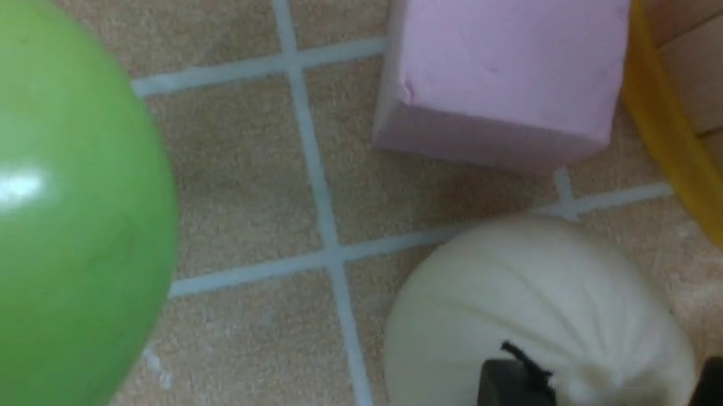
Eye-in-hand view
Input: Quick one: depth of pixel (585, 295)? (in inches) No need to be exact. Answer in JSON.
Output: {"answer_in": 5}
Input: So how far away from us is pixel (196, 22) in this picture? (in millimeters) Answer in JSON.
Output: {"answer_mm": 158}
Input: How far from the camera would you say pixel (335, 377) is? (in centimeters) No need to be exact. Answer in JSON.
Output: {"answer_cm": 15}
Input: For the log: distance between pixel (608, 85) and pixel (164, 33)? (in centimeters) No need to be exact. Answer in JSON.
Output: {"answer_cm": 8}
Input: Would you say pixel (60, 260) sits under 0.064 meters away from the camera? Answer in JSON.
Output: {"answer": false}
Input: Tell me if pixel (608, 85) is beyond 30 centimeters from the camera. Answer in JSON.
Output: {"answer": false}
